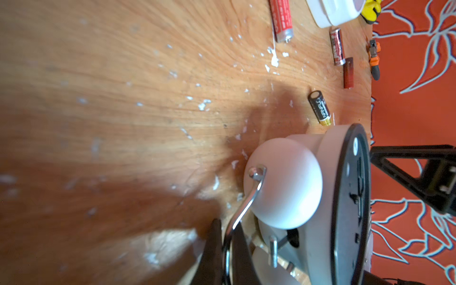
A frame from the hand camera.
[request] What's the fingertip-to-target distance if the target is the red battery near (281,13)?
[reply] approx 6.0 inches
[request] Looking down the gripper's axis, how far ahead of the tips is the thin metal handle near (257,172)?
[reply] 0.4 inches more.
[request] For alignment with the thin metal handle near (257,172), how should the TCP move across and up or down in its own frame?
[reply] Go 0.6 inches to the right and 1.2 inches up.
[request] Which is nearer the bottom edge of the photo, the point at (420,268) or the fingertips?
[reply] The point at (420,268) is closer to the bottom edge than the fingertips.
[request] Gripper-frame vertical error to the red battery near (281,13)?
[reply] The gripper's vertical error to the red battery near (281,13), expressed in its own frame, is 4.5 inches up.
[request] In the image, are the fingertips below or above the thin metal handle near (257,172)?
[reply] In the image, the fingertips are below the thin metal handle near (257,172).
